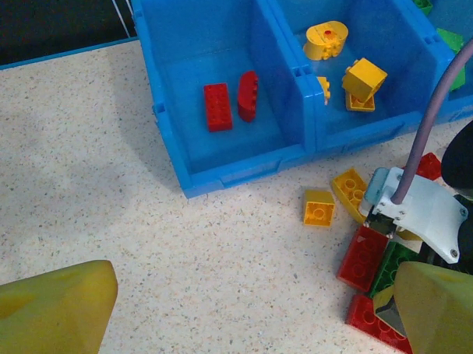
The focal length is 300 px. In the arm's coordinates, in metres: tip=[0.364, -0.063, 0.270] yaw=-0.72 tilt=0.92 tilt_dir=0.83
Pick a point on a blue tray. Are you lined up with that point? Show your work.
Blue tray: pixel (206, 31)
Where the gripper would land if it went straight down: (246, 302)
Offset right in the image ≈ -0.063 m
Offset up in the image ≈ 0.343 m
Image right, in the arm's axes = (cos(yaw), sin(yaw)) = (cos(-0.72), sin(-0.72)) = (0.752, -0.659)
Image up, in the arm's axes = (-sin(yaw), cos(yaw)) = (0.659, 0.752)
Move = offset right × image right + offset up × image up = -0.063 × (0.752, -0.659) + 0.343 × (0.659, 0.752) = (0.179, 0.299) m
Goal = tip + move = (0.364, -0.063) + (0.179, 0.299) = (0.543, 0.236) m
Distance to move = √(0.179² + 0.299²) = 0.348 m
Lined up (within 0.02 m)? 0.348 ≥ 0.02, so no
